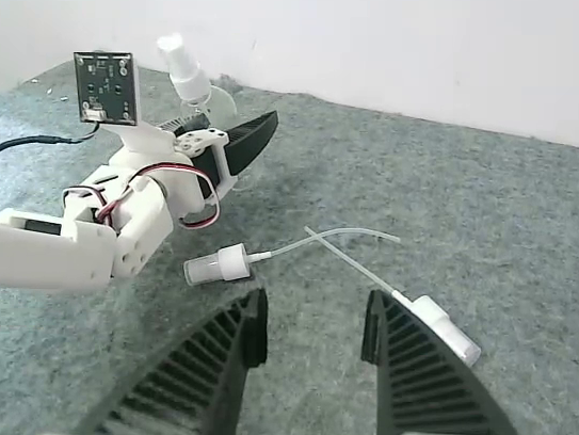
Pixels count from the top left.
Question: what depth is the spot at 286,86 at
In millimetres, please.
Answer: It's 485 millimetres away.

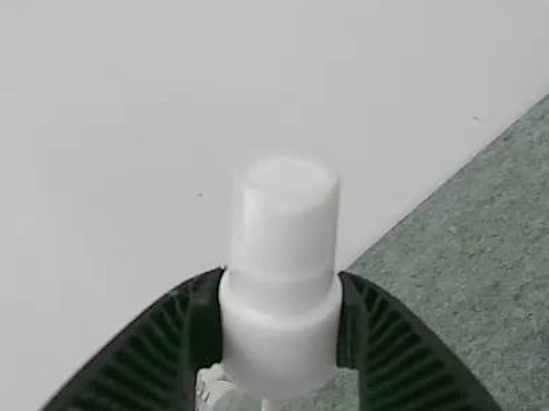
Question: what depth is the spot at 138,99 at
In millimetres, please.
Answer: It's 402 millimetres away.

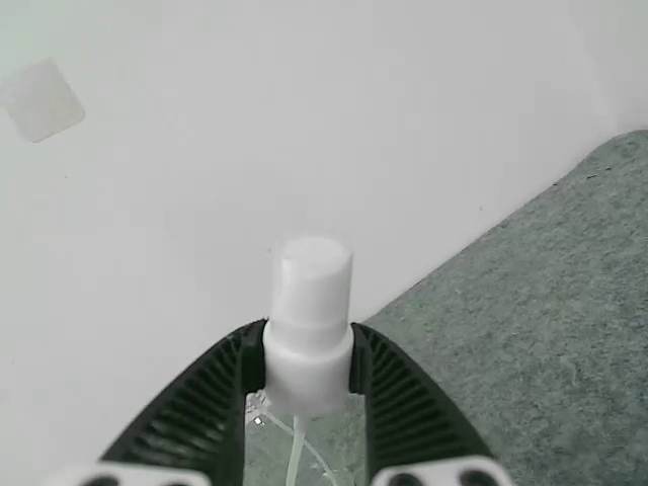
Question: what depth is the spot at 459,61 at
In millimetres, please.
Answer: It's 393 millimetres away.

